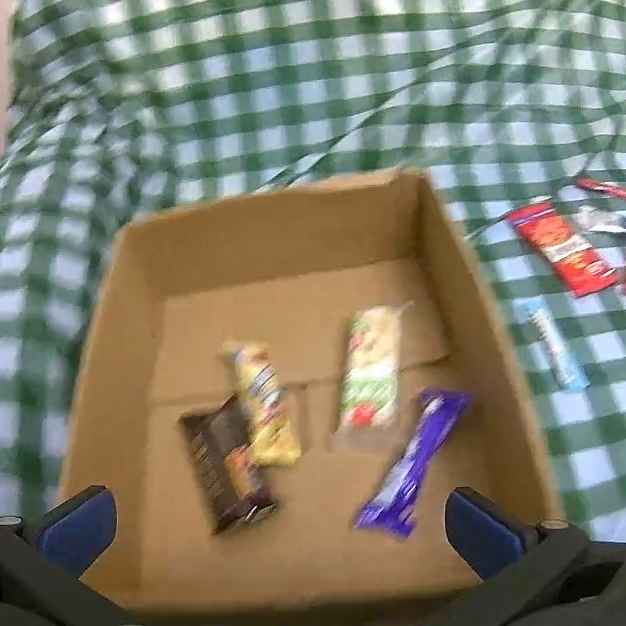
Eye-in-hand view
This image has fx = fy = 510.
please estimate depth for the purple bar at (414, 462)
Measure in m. Around 0.324 meters
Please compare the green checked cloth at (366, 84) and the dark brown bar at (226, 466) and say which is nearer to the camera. The dark brown bar
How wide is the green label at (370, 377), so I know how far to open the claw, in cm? Around 4.2 centimeters
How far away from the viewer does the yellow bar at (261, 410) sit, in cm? Around 37.4 centimeters
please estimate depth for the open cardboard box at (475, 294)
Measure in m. Around 0.321 meters
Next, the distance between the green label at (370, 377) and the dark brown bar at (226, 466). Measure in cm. Around 12.3 centimeters
